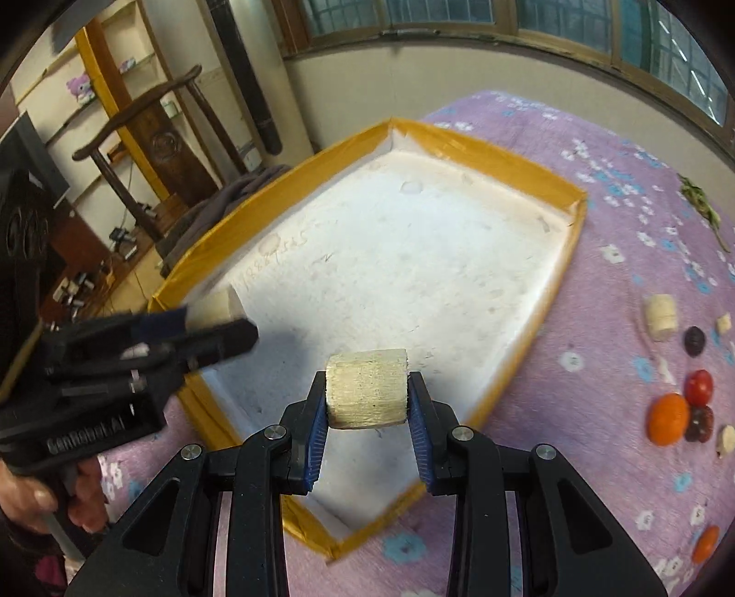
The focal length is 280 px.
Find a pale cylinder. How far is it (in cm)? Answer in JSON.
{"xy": [366, 384], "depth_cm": 10.2}
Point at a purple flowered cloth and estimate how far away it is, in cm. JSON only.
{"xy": [585, 386], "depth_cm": 13.5}
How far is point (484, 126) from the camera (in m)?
0.326
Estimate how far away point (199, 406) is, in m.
0.136
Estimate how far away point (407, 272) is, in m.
0.202
